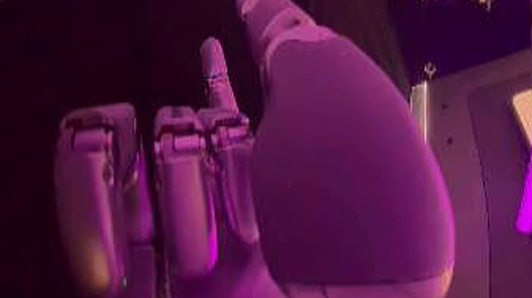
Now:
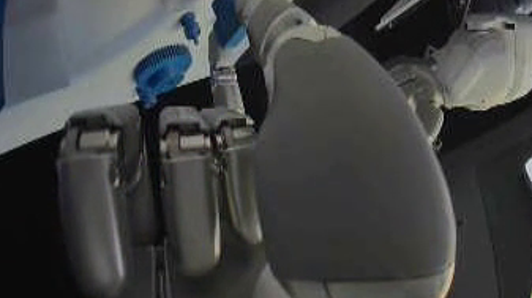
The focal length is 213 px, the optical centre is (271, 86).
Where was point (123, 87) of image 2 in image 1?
out of view
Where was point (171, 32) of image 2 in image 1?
out of view
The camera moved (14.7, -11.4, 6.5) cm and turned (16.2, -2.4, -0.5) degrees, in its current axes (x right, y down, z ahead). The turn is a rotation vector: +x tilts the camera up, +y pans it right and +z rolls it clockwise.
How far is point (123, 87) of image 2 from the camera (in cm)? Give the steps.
Match in image 1: out of view, so can't triangulate
Depth ≈ 19.4 cm
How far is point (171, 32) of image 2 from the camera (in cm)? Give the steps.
Match in image 1: out of view, so can't triangulate
Depth ≈ 17.0 cm
